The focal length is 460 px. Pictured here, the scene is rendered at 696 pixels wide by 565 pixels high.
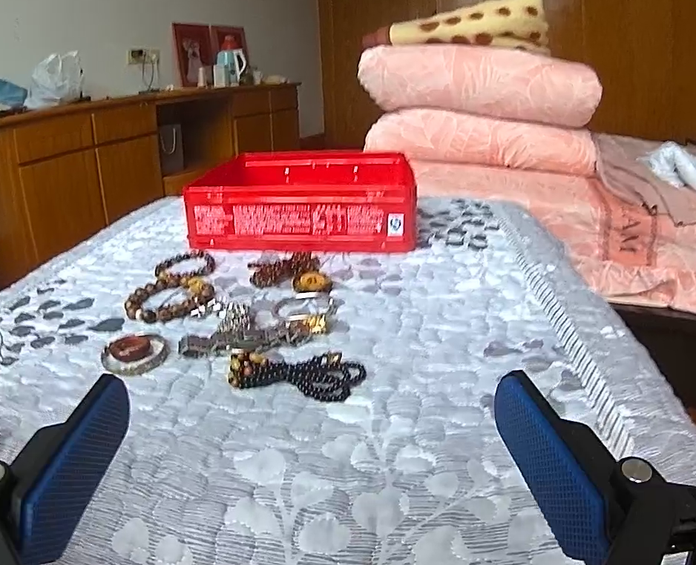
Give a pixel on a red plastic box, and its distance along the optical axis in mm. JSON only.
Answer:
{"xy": [301, 205], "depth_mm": 451}

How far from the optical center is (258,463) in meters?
0.21

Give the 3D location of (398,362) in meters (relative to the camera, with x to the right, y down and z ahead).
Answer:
(0.033, 0.052, 0.290)

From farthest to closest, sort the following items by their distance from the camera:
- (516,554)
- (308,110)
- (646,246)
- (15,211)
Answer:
(308,110) > (15,211) > (646,246) > (516,554)

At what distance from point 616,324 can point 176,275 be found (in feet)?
1.26

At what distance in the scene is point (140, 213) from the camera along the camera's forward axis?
2.014 feet

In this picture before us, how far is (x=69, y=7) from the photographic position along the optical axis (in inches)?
66.99

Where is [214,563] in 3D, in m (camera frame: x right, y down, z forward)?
(-0.052, 0.117, 0.157)

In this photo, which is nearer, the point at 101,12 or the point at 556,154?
the point at 556,154

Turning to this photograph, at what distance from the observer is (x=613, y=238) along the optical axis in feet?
2.81

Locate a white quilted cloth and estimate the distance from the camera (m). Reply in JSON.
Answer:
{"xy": [312, 520], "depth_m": 0.178}

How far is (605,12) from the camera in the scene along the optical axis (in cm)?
261.6

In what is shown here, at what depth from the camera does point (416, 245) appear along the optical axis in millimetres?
487

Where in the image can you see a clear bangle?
(134, 354)

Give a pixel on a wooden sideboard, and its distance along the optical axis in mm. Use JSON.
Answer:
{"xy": [134, 156], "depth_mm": 1853}

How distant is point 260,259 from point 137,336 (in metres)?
0.17

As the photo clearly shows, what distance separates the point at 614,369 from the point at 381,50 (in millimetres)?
1122

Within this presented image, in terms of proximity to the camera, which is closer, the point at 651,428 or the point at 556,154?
the point at 651,428

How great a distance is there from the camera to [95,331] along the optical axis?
0.32 metres

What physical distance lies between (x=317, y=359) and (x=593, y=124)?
11.798 feet

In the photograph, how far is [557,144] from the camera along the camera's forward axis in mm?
1038

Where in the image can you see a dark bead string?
(320, 373)
